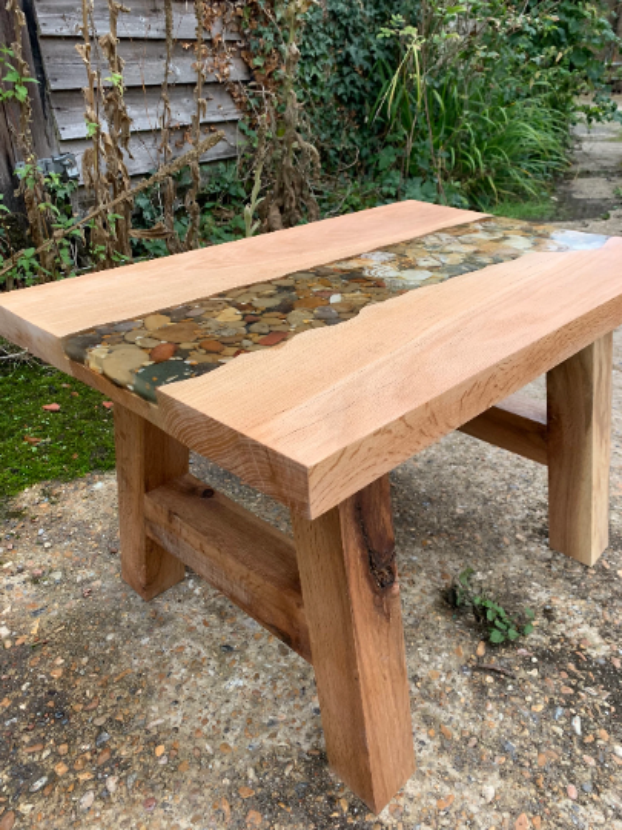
**In the real world, how long is the table leg seen at (360, 643)? Reply in plain English.**
Roughly 37.3 centimetres at its longest.

**how far is the smooth river stone seen at (158, 377) from the table leg seen at (360, 643) in real life
Reply in plain English.**
~39.4 centimetres

**Find the depth of the smooth river stone seen at (158, 377). Reply in plain English.**
About 106.4 centimetres from the camera.

